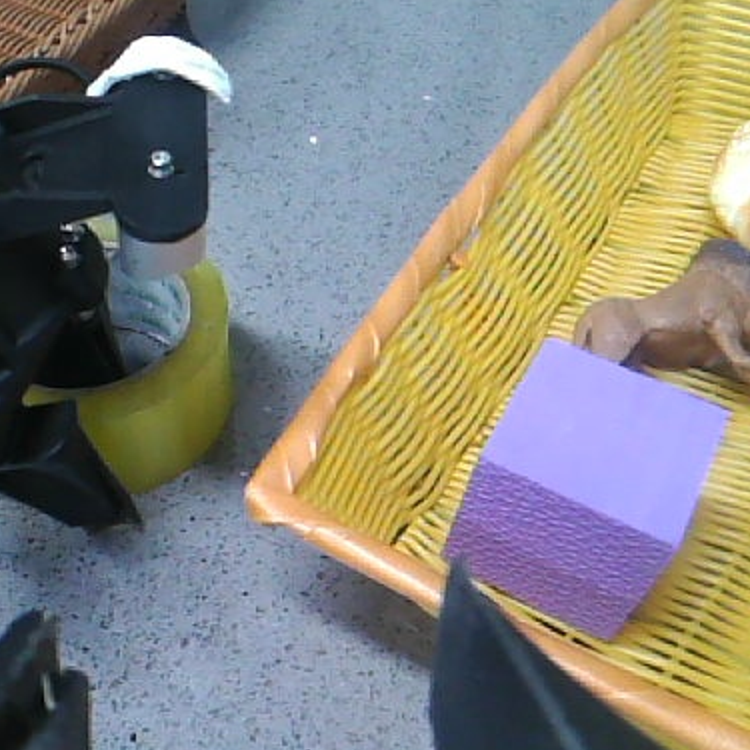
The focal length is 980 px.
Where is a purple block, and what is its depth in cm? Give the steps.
Pixel: (581, 501)
Edge pixels: (532, 605), (639, 374)
Apparent span = √((639 − 532)² + (605 − 374)²) = 255 px
Actual span ≈ 8.1 cm
Depth = focal length × actual span / apparent span = 980 × 8.1 / 255 = 31.1 cm
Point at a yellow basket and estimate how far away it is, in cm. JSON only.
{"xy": [749, 659], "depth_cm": 31.9}
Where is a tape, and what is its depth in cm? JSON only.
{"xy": [153, 421], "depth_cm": 35.3}
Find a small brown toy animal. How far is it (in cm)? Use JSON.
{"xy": [709, 321], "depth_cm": 38.1}
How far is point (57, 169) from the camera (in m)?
0.254
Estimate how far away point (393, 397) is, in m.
0.340
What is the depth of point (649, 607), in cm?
33.2
